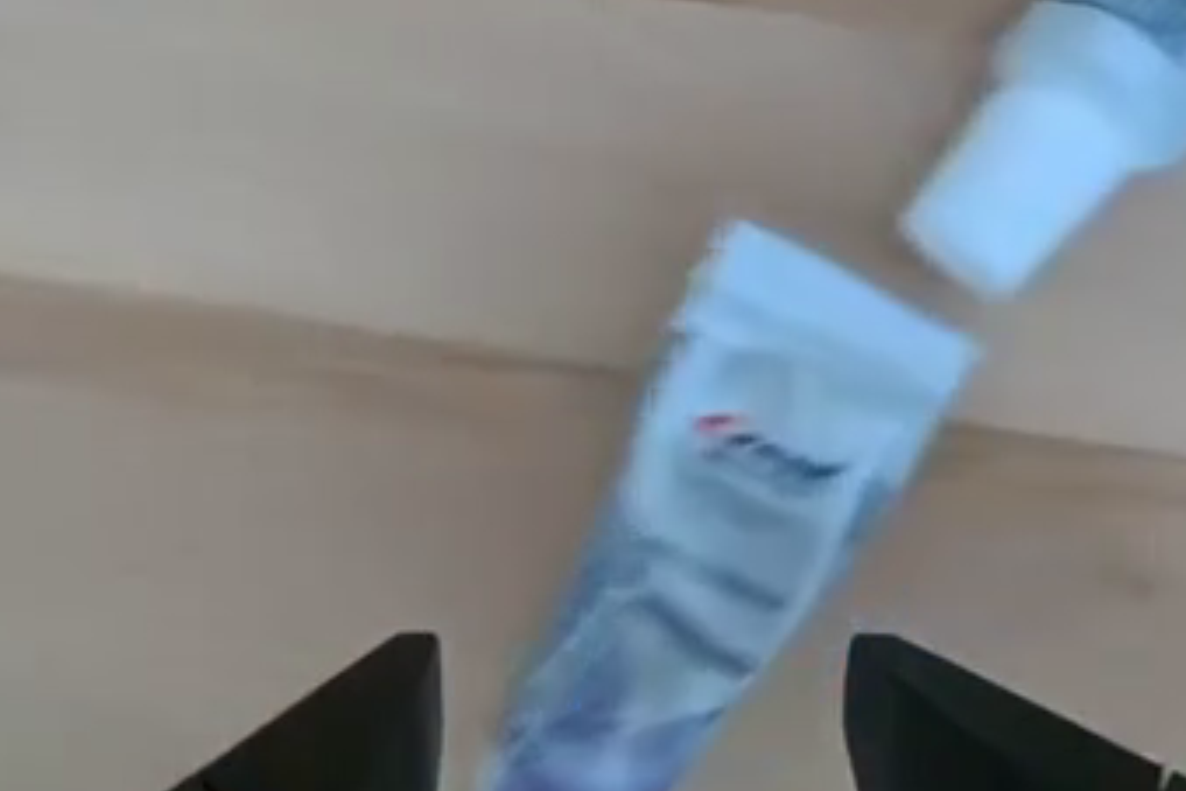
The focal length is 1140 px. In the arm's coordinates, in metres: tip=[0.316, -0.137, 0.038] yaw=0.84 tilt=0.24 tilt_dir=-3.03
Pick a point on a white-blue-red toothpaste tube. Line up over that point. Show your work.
White-blue-red toothpaste tube: at (676, 572)
Where the gripper would land: (675, 615)
Error right in the picture ≈ 0.001 m
Error up in the picture ≈ 0.005 m
Picture right, in the arm's axes = (cos(yaw), sin(yaw)) = (cos(0.84), sin(0.84)) = (0.667, 0.745)
Picture up, in the arm's axes = (-sin(yaw), cos(yaw)) = (-0.745, 0.667)
Move = error right × picture right + error up × picture up = 0.001 × (0.667, 0.745) + 0.005 × (-0.745, 0.667) = (-0.003, 0.004) m
Target = tip + move = (0.316, -0.137) + (-0.003, 0.004) = (0.313, -0.133) m
Length of the move = √((-0.003)² + 0.004²) = 0.005 m
Lined up to begin with (within 0.02 m)? 0.005 < 0.02, so yes
